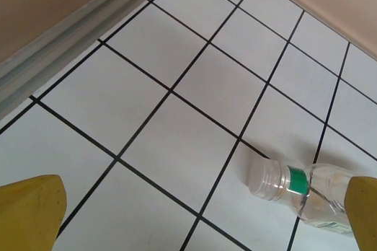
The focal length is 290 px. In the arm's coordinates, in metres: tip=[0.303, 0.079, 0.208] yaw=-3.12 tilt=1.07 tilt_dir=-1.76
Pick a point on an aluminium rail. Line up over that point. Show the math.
Aluminium rail: at (80, 30)
Spot straight below the gripper: (126, 238)
Offset right in the image ≈ -0.083 m
Offset up in the image ≈ 0.215 m
Image right, in the arm's axes = (cos(yaw), sin(yaw)) = (cos(-3.12), sin(-3.12)) = (-1.000, -0.022)
Image up, in the arm's axes = (-sin(yaw), cos(yaw)) = (0.022, -1.000)
Move = offset right · image right + offset up · image up = -0.083 · (-1.000, -0.022) + 0.215 · (0.022, -1.000) = (0.088, -0.213) m
Target = tip + move = (0.303, 0.079) + (0.088, -0.213) = (0.391, -0.134) m
Distance to move = √(0.088² + (-0.213)²) = 0.230 m
Lined up to begin with (within 0.02 m)? 0.230 ≥ 0.02, so no
